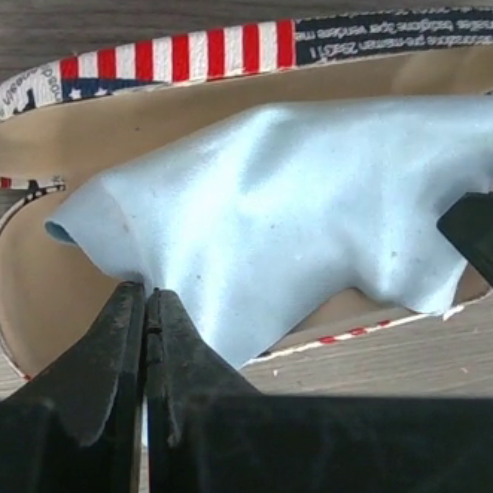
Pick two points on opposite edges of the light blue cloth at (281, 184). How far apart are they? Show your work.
Actual size: about 5.5 cm
Edges: (261, 108), (314, 308)
Apparent size = sqrt((314 - 261)^2 + (308 - 108)^2) = 207 px
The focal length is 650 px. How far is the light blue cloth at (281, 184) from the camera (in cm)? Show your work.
Distance from the camera = focal length * actual size / apparent size = 650 * 5.5 / 207 = 17.3 cm
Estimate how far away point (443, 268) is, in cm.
17.5
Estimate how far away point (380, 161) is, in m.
0.168
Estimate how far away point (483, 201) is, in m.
0.162
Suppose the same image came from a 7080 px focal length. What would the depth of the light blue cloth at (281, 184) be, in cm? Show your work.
Distance from the camera = focal length * actual size / apparent size = 7080 * 5.5 / 207 = 188.1 cm
